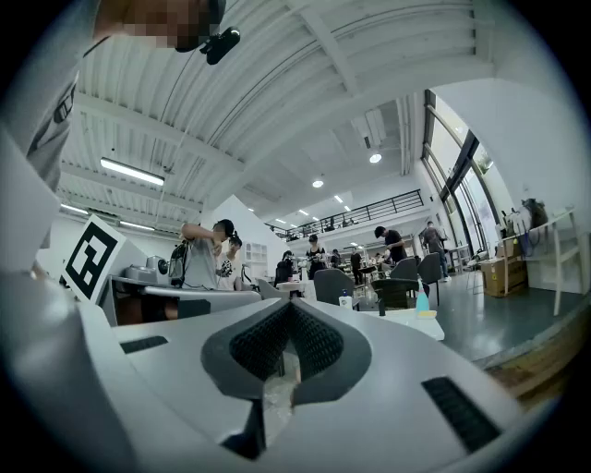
> Which is nearer to us in this shot, point (355, 227) or point (265, 155)?
Of point (355, 227) and point (265, 155), nearest the camera position is point (265, 155).
> Need depth of point (392, 140) from the camera.
The camera is separated from point (392, 140) by 4.16 m.
> Say which is nearer to the lens: point (247, 234) or point (344, 107).
Between point (247, 234) and point (344, 107), the lens is nearest to point (344, 107).
> What is the depth value of point (263, 139)?
Point (263, 139) is at a depth of 1.70 m.
